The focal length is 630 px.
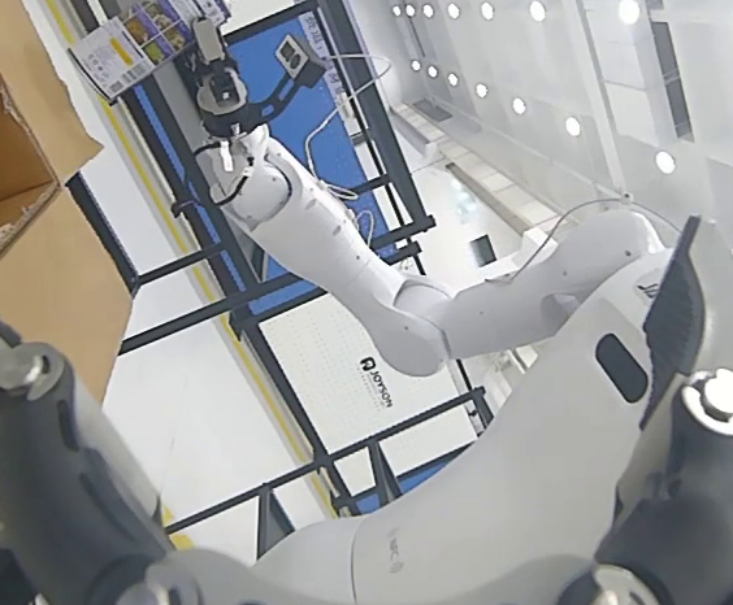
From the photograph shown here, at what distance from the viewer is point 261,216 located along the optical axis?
0.77 m

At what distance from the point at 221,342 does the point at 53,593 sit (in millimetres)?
3396

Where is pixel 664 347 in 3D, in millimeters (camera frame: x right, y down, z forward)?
(49, 7, 103)

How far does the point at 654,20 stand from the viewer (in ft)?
17.55

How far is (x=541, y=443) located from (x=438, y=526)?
0.348 ft

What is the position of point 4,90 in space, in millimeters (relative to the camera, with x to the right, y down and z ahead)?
(-286, -165, 468)

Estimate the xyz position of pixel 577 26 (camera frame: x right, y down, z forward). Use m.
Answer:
(2.170, -2.799, 5.938)

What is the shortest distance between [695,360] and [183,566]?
0.07 meters

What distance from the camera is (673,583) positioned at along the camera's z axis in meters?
0.07

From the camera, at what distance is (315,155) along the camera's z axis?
322.3 centimetres

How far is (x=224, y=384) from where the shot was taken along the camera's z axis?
3.16 meters

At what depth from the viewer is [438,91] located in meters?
7.26

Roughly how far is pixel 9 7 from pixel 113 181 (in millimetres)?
2681

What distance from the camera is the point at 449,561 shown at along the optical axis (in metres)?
0.47

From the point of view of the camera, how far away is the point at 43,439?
8.1 cm

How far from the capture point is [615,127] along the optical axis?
628.5 centimetres

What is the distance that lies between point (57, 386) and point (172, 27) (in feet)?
1.97
